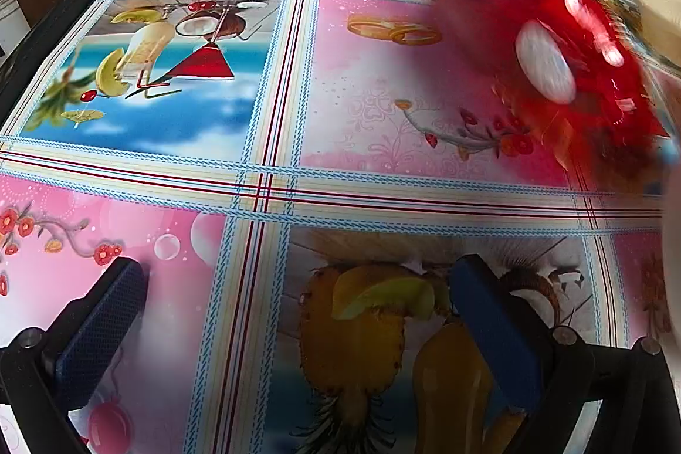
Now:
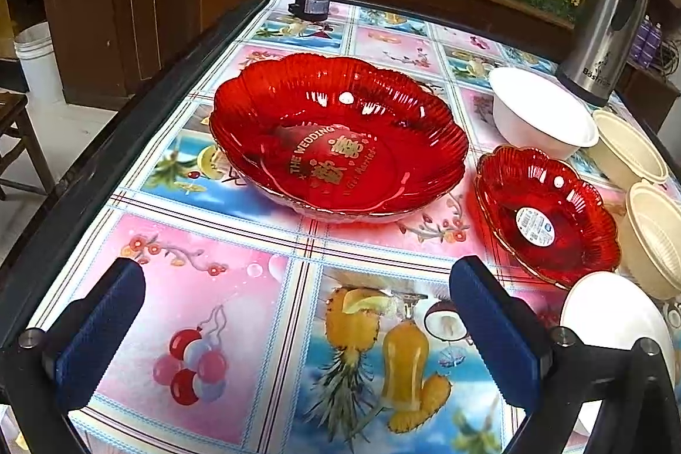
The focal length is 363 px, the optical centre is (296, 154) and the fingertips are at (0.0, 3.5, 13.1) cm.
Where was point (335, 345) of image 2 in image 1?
[320, 387]
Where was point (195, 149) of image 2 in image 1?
[95, 59]
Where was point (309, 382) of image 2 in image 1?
out of view
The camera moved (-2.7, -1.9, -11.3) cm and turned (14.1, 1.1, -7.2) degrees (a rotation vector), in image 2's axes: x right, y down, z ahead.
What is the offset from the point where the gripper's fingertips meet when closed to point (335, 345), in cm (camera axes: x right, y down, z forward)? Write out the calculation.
In image 1: (320, 387)
Lens distortion: noticeable, but triangulation still works here
Without the rotation = (320, 387) rotated by (-14.1, -1.1, 7.2) degrees = (275, 541)
Parallax in y = 541 - 345 = 196 px
Pixels from centre = 541 - 154 = 387 px
Depth = (focal length · move down - pixels from centre · move ahead) / parallax = (363 · (-1.9) - 387 · (-11.3)) / 196 = (-689.7 - (-4373.1)) / 196 = 3683.4 / 196 = 18.8 cm
Right of the camera ≈ 2.2 cm
Down from the camera ≈ 11.0 cm
Offset = (right, down, depth) - fingertips = (2.2, 11.0, 18.8) - (0.0, 3.5, 13.1) = (2.2, 7.5, 5.7) cm
Between the fingers? no
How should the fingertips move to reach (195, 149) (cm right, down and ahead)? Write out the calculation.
In image 1: (95, 59)
Lens distortion: too large to triangulate
Depth by eye ≈ 29.9 cm
Right of the camera ≈ -8.6 cm
Down from the camera ≈ -0.4 cm
Offset = (right, down, depth) - fingertips = (-8.6, -0.4, 29.9) - (0.0, 3.5, 13.1) = (-8.6, -3.9, 16.8) cm
Between the fingers? no
